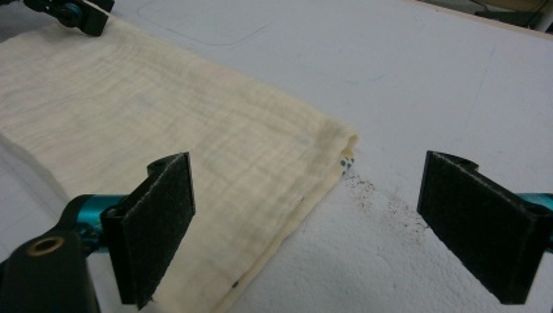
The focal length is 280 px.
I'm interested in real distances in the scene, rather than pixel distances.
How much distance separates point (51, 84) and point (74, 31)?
0.297 ft

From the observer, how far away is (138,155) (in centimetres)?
17.7

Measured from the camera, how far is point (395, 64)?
0.253 m

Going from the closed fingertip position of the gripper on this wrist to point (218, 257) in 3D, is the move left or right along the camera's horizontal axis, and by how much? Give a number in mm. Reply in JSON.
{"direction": "left", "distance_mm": 37}

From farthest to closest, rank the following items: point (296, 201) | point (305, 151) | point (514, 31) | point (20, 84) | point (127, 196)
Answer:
1. point (514, 31)
2. point (20, 84)
3. point (305, 151)
4. point (296, 201)
5. point (127, 196)

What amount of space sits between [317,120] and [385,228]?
0.287ft

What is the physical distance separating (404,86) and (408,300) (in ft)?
0.550

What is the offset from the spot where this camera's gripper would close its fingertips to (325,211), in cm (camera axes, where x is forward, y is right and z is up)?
(4.1, 1.8, -2.4)

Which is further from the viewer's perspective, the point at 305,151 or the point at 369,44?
the point at 369,44

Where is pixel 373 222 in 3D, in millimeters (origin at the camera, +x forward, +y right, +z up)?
(150, 52, -35)

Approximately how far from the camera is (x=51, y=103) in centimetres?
20.8

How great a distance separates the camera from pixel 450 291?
128mm

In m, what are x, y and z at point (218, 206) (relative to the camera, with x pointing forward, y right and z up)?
(0.154, -0.031, -0.028)

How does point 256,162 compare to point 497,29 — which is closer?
point 256,162

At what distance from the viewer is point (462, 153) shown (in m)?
0.184

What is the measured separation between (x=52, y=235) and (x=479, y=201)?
0.102m

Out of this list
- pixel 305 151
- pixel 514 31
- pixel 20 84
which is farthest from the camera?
pixel 514 31

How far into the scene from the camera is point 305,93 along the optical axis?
0.730 ft

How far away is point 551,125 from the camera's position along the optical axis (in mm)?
204

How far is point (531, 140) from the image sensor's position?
0.194 m

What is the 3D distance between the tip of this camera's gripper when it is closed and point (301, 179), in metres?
0.056

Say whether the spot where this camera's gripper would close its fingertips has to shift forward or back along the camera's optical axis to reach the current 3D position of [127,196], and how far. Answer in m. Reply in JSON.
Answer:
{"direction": "back", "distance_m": 0.036}

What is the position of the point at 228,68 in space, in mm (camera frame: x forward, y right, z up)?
(243, -41, 75)

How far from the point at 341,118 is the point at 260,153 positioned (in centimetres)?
6.7

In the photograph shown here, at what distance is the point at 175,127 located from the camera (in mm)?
195

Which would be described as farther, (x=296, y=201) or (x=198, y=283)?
(x=296, y=201)

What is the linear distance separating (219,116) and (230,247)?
3.84 inches
